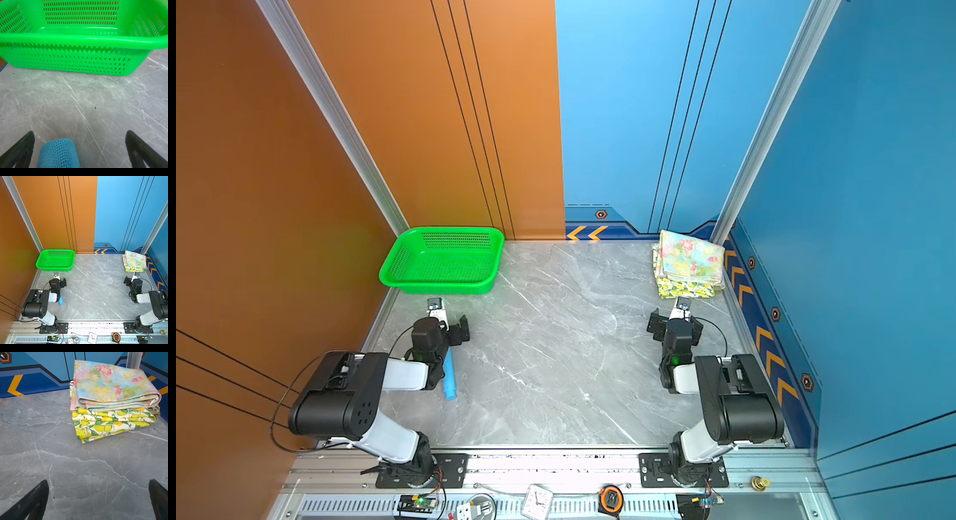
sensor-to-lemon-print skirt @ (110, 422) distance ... 0.220 metres.
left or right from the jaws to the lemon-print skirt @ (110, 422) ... Right.
